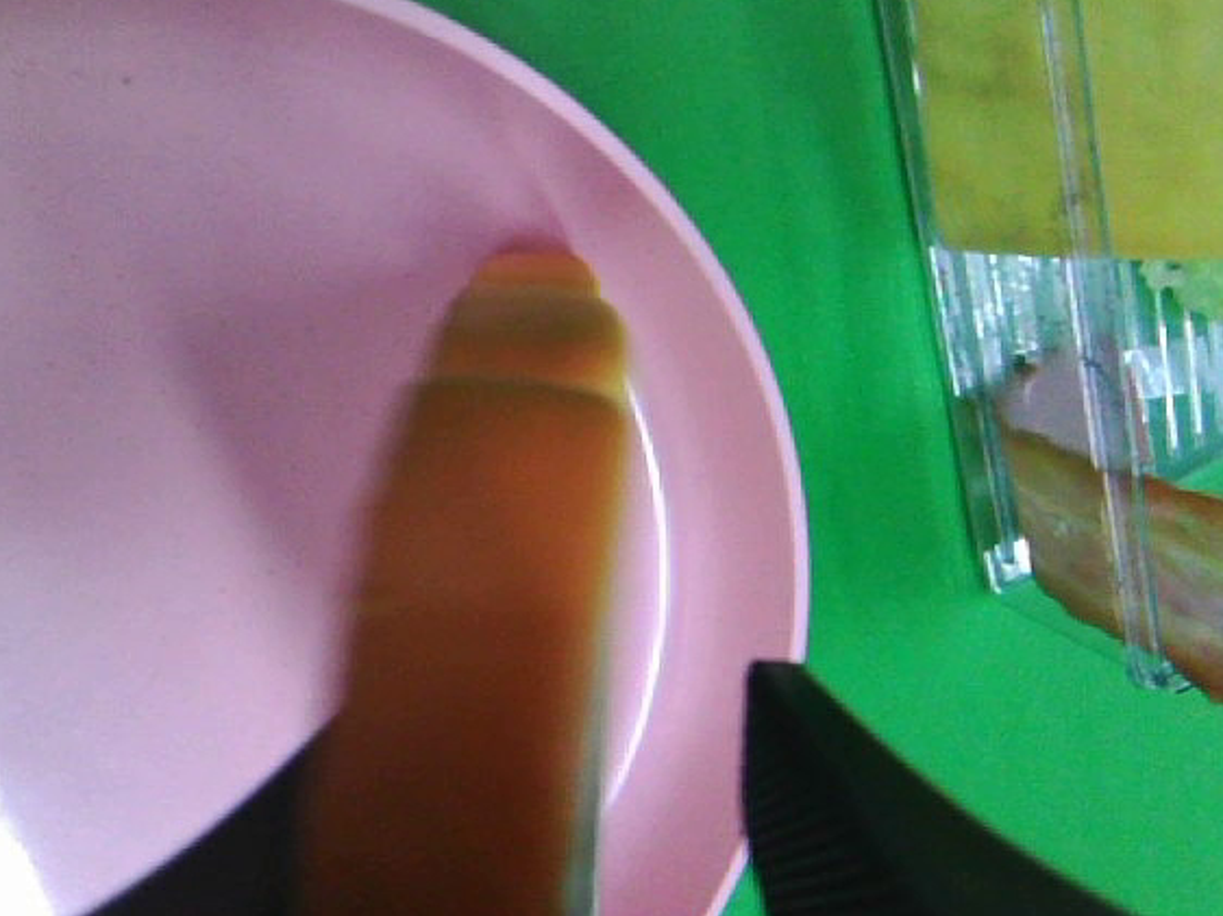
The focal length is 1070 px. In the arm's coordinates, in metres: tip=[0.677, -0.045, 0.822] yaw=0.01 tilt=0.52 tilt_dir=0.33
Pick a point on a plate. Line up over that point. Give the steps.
Plate: pixel (188, 223)
Going straight down, the gripper lands at: (357, 553)
Offset right in the image: about -0.025 m
Offset up in the image: about 0.056 m
Image right, in the arm's axes = (cos(yaw), sin(yaw)) = (cos(0.01), sin(0.01)) = (1.000, 0.010)
Image up, in the arm's axes = (-sin(yaw), cos(yaw)) = (-0.010, 1.000)
Move = offset right * image right + offset up * image up = -0.025 * (1.000, 0.010) + 0.056 * (-0.010, 1.000) = (-0.026, 0.056) m
Target = tip + move = (0.677, -0.045) + (-0.026, 0.056) = (0.651, 0.011) m
Distance to move = sqrt((-0.026)^2 + 0.056^2) = 0.062 m
Lined up before the move (within 0.02 m)? 0.062 >= 0.02, so no
